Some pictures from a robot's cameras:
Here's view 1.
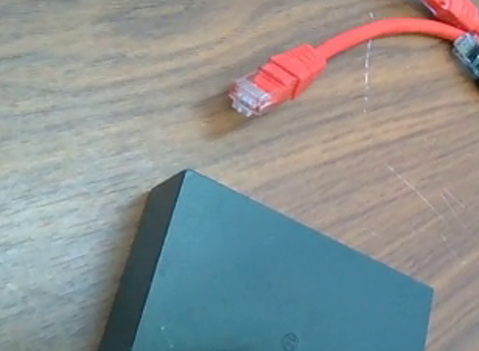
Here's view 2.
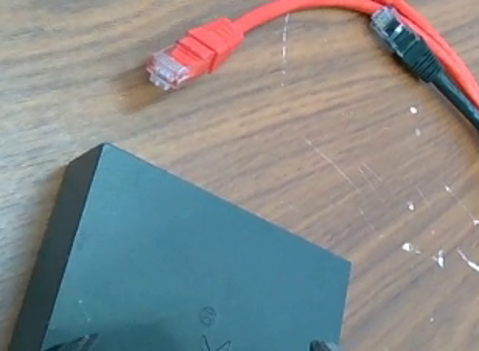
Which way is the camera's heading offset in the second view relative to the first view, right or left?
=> Right.
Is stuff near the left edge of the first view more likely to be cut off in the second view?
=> Yes.
